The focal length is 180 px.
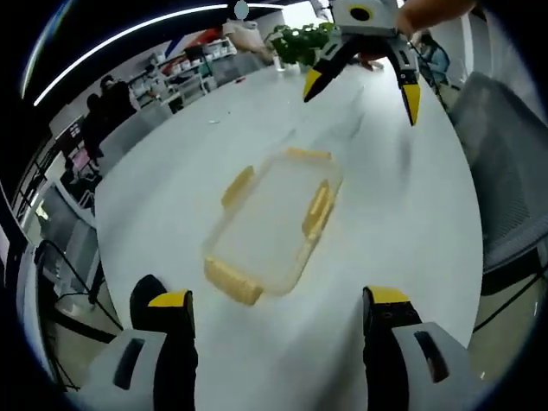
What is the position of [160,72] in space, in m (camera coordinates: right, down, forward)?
(-2.886, -3.330, 3.024)

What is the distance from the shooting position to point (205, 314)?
15.0 centimetres

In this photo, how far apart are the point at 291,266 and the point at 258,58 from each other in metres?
1.71

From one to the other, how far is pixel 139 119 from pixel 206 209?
3.146ft

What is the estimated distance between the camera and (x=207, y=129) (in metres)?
0.46

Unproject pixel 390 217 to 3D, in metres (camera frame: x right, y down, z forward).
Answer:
(0.121, 0.012, 0.164)

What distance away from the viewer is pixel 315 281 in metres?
0.15

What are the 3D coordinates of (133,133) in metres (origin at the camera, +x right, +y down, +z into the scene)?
(-0.771, -0.394, 0.727)

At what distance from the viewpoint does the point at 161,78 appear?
3.11m

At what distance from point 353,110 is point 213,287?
0.40 m

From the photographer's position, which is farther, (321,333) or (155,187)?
(155,187)

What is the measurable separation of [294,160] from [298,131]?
90 millimetres

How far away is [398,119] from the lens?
277mm

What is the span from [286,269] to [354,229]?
0.254ft

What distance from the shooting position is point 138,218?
289 millimetres

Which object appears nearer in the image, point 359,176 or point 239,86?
point 359,176

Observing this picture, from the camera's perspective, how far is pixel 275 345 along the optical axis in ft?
0.39

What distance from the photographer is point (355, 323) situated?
0.11 m

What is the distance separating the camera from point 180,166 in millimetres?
361

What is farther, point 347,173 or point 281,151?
point 281,151

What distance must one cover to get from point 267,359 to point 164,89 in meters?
5.09

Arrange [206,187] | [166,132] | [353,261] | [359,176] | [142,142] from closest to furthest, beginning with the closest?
[353,261], [359,176], [206,187], [166,132], [142,142]

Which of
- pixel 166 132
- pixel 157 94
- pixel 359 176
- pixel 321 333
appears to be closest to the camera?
pixel 321 333
